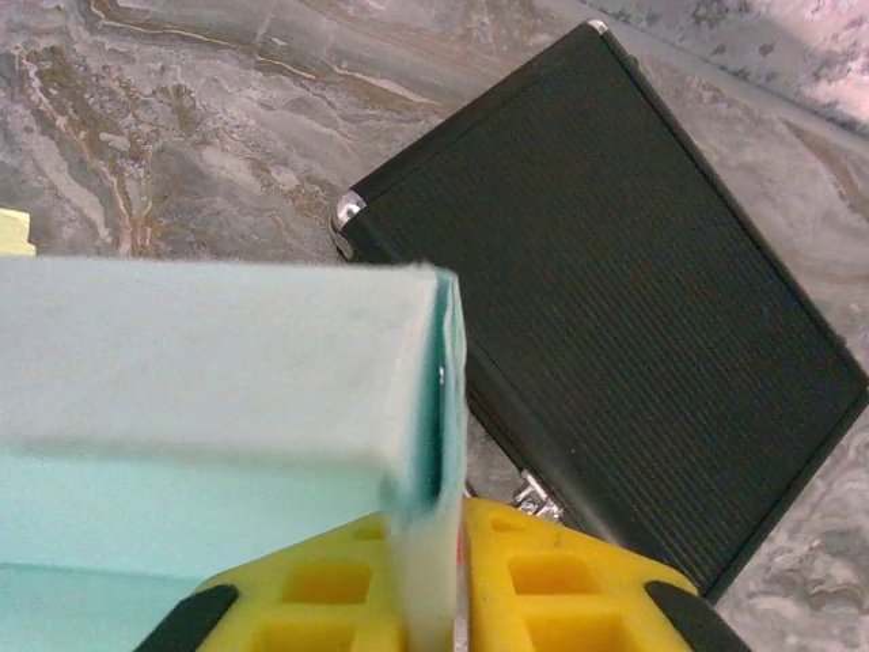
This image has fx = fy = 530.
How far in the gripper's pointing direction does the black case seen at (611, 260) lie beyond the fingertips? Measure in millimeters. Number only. 211
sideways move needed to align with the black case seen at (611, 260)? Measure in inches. right by 3.8
